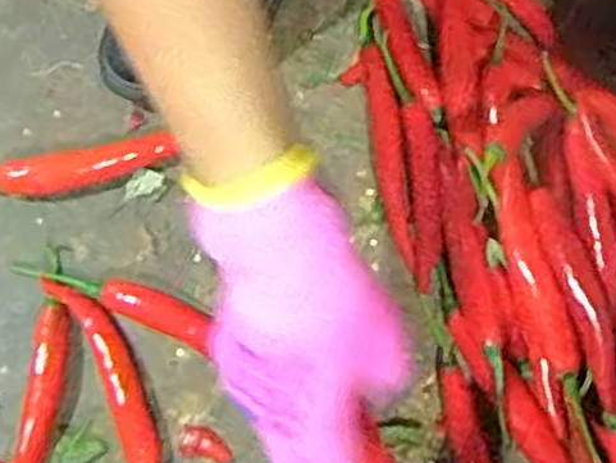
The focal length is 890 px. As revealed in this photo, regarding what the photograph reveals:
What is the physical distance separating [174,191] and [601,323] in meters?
0.262

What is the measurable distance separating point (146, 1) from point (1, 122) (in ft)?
0.889

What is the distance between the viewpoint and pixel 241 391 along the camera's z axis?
406 millimetres

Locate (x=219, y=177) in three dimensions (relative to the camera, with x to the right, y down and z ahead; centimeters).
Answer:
(-3.6, -2.2, 36.6)

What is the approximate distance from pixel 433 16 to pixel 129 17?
0.277 m

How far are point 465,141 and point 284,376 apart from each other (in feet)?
0.701

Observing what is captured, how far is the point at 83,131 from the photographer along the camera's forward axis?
56.5 cm

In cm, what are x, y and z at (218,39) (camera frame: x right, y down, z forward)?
(-3.4, -7.4, 33.9)

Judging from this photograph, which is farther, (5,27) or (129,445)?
(5,27)

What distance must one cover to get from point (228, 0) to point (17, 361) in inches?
11.48

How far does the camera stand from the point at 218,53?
340 millimetres

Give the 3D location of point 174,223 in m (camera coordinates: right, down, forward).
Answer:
(-0.082, -0.005, 0.551)

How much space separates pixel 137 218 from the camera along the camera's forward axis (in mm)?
551

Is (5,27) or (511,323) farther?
(5,27)

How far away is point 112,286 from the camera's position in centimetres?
53.5

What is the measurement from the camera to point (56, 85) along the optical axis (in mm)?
573

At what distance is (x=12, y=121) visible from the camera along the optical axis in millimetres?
569

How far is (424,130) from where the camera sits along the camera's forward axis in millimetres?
541

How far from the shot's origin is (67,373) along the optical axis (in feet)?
1.731

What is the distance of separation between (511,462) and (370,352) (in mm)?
170

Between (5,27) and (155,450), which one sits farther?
(5,27)
